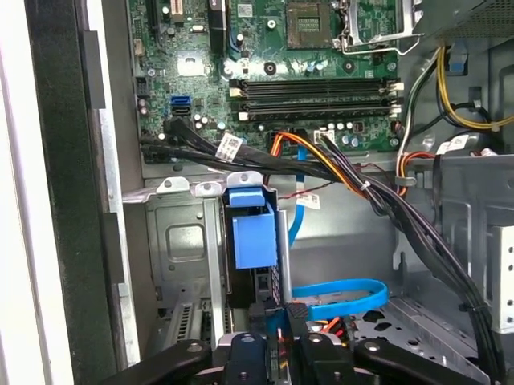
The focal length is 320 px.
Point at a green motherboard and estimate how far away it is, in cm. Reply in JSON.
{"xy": [322, 72], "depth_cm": 29.7}
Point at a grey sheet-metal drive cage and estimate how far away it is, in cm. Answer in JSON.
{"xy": [181, 240], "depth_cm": 30.6}
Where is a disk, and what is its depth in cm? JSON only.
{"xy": [254, 233], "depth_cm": 15.8}
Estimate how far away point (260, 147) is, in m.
0.29
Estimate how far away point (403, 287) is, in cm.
32.8
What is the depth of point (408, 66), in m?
0.32
